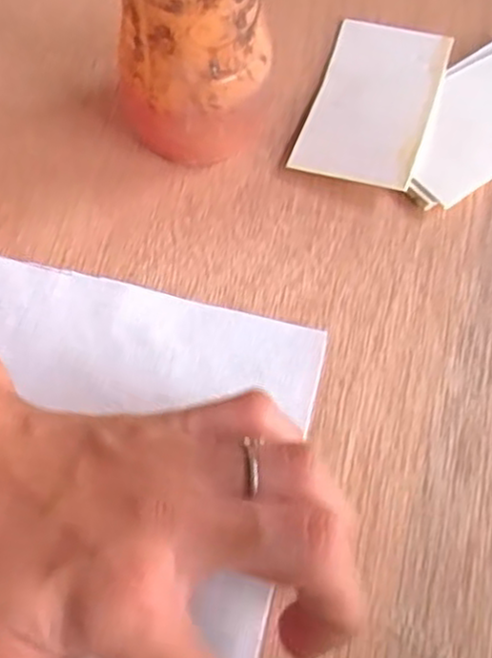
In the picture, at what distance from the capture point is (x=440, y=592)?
251mm

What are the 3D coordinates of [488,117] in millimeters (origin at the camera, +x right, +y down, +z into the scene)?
(102, -89, 316)

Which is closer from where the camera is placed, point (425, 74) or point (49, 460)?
point (49, 460)

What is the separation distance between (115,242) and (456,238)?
5.33 inches

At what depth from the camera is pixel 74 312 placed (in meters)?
0.284

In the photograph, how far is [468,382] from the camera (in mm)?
279

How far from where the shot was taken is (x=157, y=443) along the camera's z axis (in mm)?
227

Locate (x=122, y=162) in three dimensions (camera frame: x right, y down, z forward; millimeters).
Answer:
(-53, -71, 316)

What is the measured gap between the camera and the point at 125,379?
0.905 feet

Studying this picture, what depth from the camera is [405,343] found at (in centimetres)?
28.4

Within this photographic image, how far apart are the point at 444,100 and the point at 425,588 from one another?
194 millimetres

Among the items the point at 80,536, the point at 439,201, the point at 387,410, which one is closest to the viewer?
the point at 80,536

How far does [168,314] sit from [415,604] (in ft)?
0.417

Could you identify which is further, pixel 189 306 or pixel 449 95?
pixel 449 95

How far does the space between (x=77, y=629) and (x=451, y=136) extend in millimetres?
233

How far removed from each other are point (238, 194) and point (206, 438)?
0.392 feet

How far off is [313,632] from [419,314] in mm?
125

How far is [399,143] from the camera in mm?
309

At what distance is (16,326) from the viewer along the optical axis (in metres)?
0.282

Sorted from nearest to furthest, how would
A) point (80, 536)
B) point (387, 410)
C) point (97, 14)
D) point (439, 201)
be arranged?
point (80, 536) < point (387, 410) < point (439, 201) < point (97, 14)

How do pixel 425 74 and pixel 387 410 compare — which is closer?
pixel 387 410

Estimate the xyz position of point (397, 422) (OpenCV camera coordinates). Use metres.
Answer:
(0.052, 0.032, 0.272)

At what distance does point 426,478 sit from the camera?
264 mm
